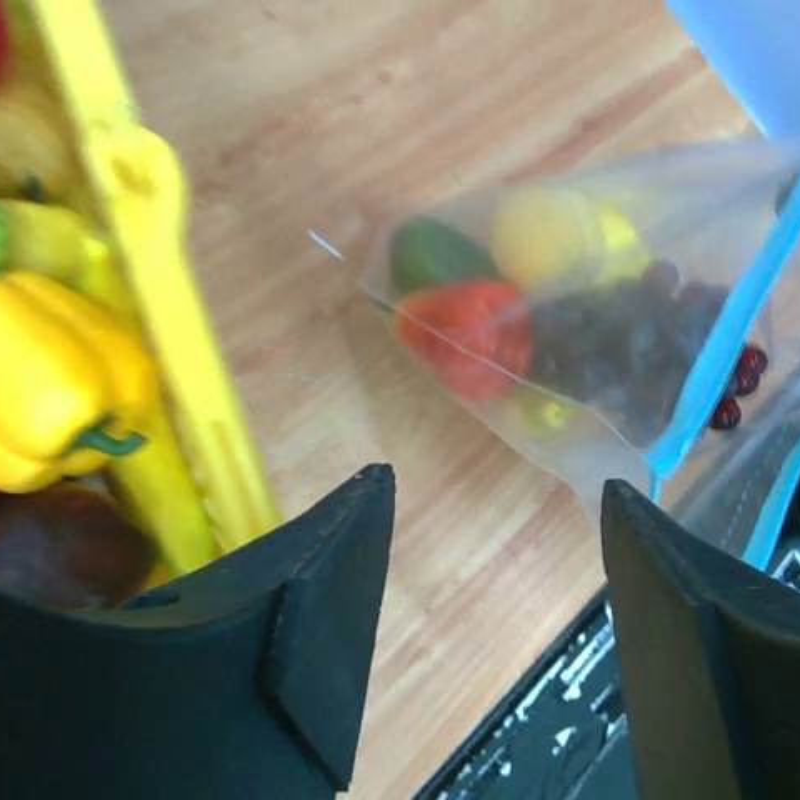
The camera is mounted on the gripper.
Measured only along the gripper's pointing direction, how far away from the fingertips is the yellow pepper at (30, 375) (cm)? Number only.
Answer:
7.8
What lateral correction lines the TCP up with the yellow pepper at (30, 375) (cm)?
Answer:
left by 17.7
